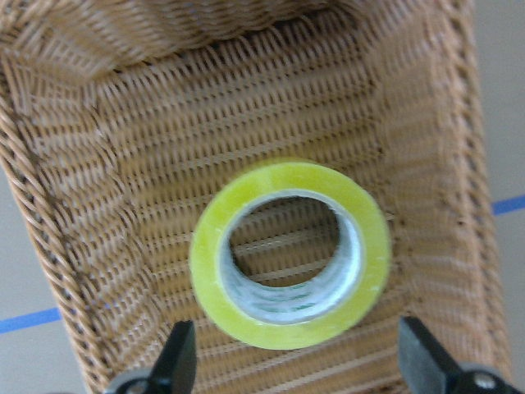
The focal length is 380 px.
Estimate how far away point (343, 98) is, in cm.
24.1
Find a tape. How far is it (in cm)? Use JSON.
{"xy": [301, 315], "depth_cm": 21.8}
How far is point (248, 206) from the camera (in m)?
0.195
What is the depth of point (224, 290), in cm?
20.5
